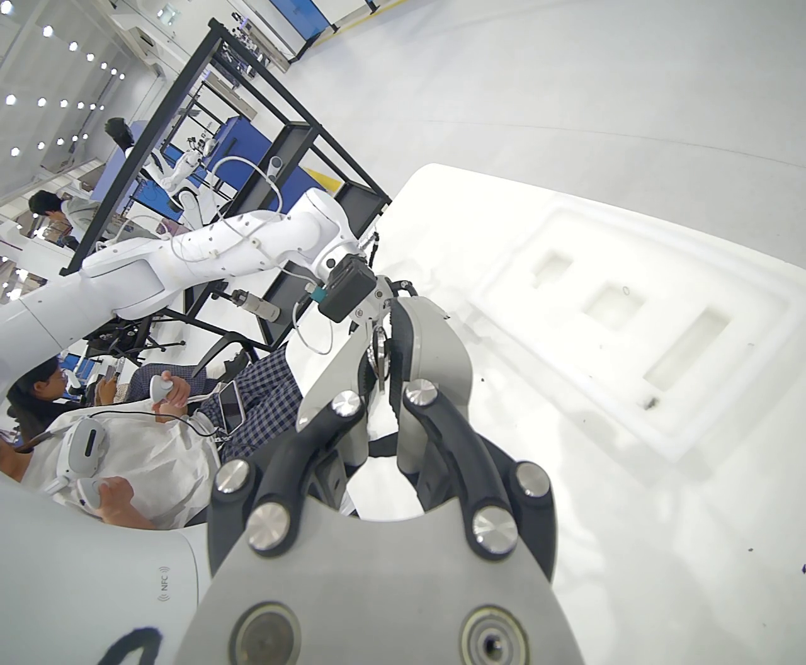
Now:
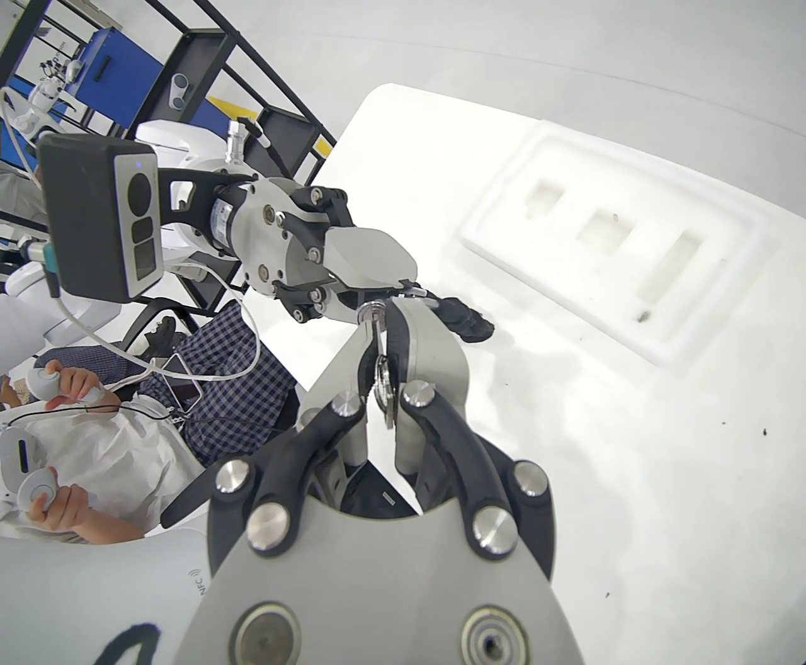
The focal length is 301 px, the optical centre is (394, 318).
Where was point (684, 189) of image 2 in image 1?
[708, 263]
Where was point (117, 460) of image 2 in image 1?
[161, 464]
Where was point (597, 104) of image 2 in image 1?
[666, 172]
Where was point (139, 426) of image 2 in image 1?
[188, 438]
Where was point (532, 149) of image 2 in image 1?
[546, 221]
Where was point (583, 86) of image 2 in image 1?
[650, 155]
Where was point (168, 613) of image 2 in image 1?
[129, 597]
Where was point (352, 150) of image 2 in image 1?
[394, 219]
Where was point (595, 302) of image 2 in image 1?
[596, 381]
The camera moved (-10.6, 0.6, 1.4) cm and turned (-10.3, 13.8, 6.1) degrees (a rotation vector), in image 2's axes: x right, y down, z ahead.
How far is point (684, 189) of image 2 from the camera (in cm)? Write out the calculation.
Match in image 1: (708, 263)
Lens distortion: too large to triangulate
Depth by eye ≈ 34.2 cm
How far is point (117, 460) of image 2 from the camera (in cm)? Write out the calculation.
Match in image 1: (161, 464)
Lens distortion: too large to triangulate
Depth by eye ≈ 60.6 cm
